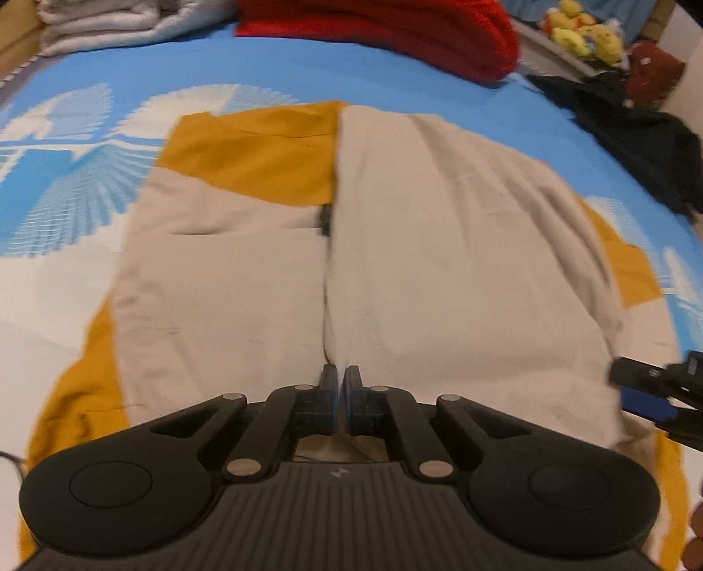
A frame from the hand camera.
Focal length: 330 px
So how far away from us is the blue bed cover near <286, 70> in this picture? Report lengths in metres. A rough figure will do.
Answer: 0.38 metres.
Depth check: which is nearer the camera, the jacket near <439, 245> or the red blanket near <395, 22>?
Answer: The jacket.
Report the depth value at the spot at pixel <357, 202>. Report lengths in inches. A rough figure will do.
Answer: 7 inches.
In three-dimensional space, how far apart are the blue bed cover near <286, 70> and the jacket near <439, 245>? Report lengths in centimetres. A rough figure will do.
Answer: 37 centimetres.
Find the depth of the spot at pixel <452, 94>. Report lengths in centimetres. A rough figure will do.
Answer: 44 centimetres.
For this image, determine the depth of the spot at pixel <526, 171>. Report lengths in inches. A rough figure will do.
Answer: 10 inches.
